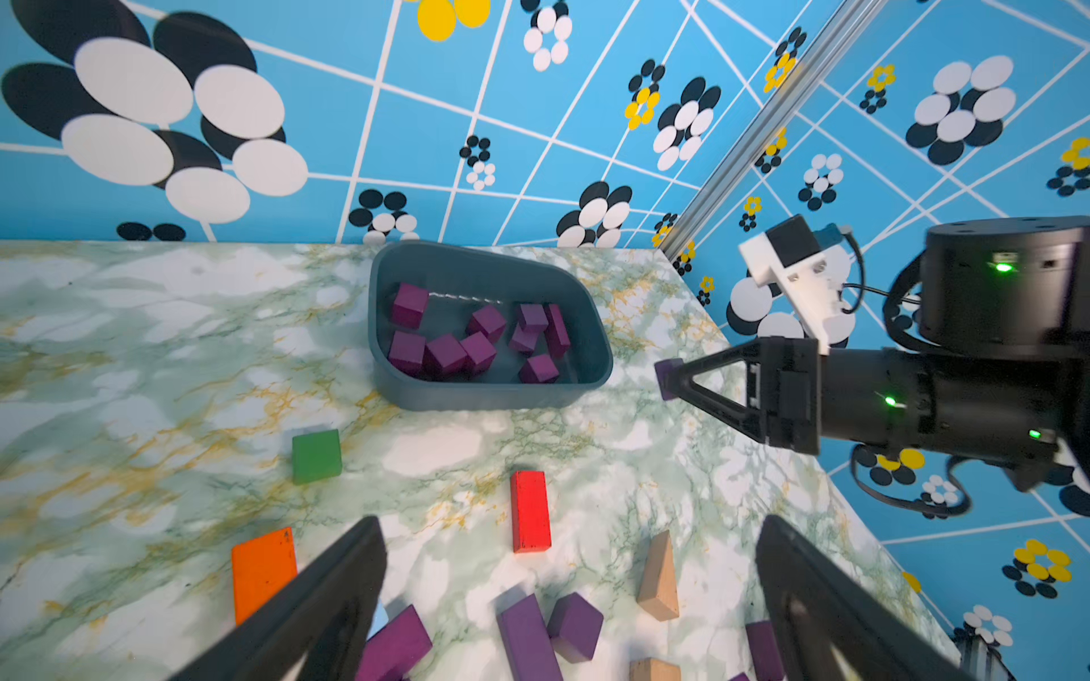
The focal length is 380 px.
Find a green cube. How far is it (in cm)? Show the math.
Location: (316, 455)
Endpoints: (313, 433), (318, 479)
Apparent size = sqrt((318 - 313)^2 + (479 - 433)^2) = 46 px
Actual size ≈ 3.3 cm
Depth = focal length * actual size / apparent size = 380 * 3.3 / 46 = 27.3 cm
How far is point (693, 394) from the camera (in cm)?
28.0
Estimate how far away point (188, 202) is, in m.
0.337
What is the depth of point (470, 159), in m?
0.452
